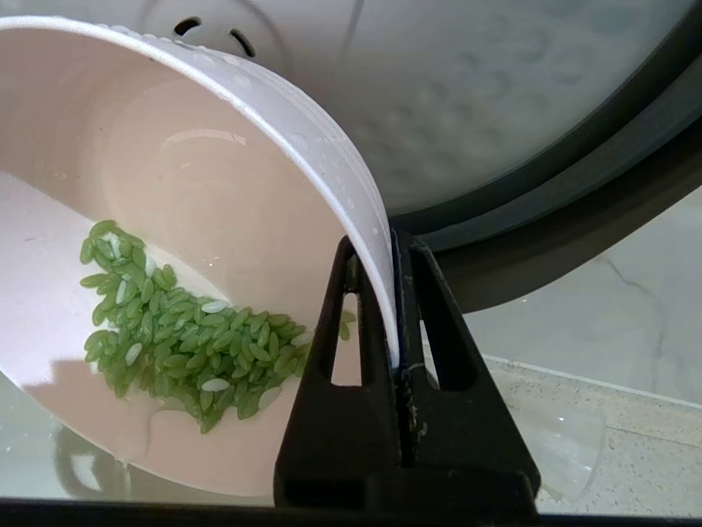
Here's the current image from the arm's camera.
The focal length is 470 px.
the spot at column 588, row 324 distance from viewpoint = 0.380 m.
line length the spot at column 498, row 322 to the spot at column 641, row 366 = 0.140 m.
lens-to-spot at column 537, row 314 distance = 0.374 m.
